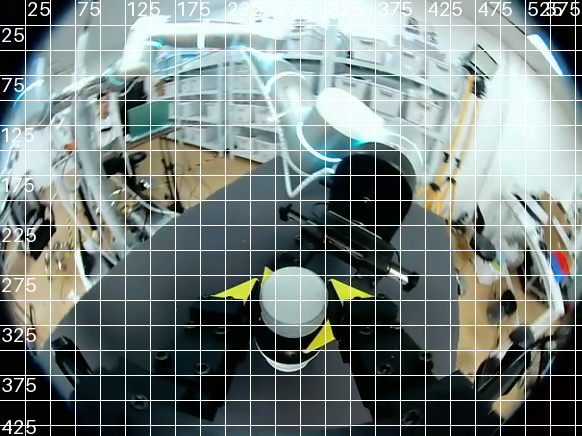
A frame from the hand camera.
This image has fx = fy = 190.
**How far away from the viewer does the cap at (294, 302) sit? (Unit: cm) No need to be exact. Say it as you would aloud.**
Nine centimetres.

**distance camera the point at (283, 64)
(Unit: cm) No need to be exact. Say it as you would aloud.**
Thirty-eight centimetres.

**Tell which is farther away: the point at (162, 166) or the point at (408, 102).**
The point at (162, 166).

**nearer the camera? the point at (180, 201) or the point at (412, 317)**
The point at (412, 317).

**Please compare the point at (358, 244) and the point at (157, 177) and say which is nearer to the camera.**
The point at (358, 244).

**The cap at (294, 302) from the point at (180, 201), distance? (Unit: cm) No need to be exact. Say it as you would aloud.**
One hundred seventy-four centimetres.

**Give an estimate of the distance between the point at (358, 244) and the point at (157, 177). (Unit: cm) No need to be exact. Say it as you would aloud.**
Two hundred fifty-eight centimetres.

